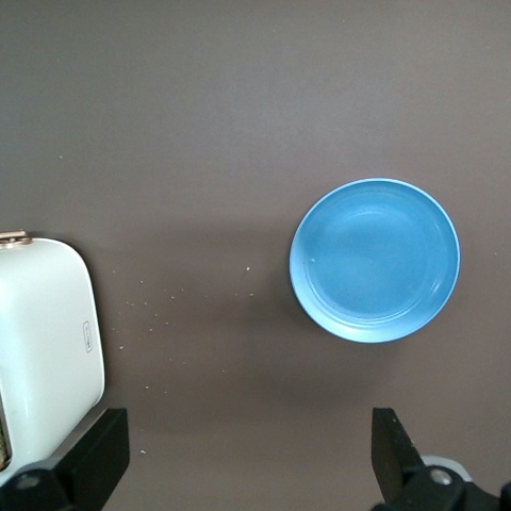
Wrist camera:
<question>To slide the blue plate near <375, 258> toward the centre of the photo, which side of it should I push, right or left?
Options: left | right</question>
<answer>right</answer>
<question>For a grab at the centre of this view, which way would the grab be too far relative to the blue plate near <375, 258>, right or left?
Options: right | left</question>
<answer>left</answer>
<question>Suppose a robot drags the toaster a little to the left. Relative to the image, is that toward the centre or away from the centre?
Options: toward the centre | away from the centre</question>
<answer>away from the centre</answer>
